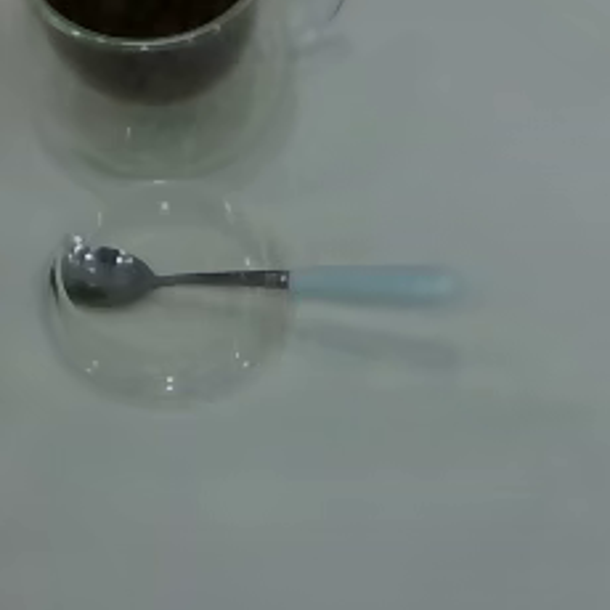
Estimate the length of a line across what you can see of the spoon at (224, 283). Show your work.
Actual size ≈ 13.8 cm
Opposite edges: (56, 269), (445, 302)
Apparent size = √((445 − 56)² + (302 − 269)²) = 390 px
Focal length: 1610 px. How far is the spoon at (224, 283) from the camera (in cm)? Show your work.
Depth = focal length × actual size / apparent size = 1610 × 13.8 / 390 = 57.0 cm
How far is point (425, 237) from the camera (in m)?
0.59
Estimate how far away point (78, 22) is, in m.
0.56
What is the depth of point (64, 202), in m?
0.60
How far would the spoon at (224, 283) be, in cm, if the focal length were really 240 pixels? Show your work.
Depth = focal length × actual size / apparent size = 240 × 13.8 / 390 = 8.5 cm
